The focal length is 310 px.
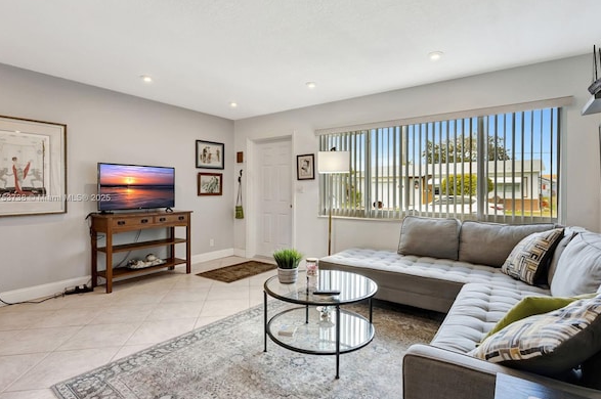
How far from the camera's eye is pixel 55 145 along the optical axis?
3497 mm

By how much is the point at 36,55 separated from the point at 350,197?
3.60m

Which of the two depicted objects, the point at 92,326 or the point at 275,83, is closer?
the point at 92,326

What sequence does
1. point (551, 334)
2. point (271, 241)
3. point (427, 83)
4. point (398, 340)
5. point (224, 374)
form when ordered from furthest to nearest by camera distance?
point (271, 241) > point (427, 83) > point (398, 340) > point (224, 374) > point (551, 334)

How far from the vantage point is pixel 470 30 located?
7.74ft

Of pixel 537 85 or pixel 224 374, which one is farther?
pixel 537 85

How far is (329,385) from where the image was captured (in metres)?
1.83

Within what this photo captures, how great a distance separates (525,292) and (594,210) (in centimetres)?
133

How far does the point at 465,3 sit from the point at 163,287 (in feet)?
12.9

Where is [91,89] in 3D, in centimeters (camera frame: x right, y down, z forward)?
(-247, -130, 377)

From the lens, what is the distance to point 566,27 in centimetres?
231

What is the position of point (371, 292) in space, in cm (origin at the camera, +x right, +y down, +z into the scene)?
(49, 64, 217)

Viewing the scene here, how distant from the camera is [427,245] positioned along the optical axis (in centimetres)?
323

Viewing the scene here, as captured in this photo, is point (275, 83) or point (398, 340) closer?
point (398, 340)

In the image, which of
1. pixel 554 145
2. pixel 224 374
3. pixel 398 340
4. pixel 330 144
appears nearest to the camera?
pixel 224 374

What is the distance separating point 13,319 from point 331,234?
340 centimetres

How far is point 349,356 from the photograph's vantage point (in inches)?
84.4

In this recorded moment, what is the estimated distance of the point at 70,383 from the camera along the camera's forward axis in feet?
6.18

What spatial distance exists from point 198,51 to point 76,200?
2316mm

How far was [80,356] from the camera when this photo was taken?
7.22ft

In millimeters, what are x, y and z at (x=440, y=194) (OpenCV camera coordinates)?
(1610, -52, 3566)

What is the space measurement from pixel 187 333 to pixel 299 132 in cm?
314

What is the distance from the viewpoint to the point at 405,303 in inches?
108
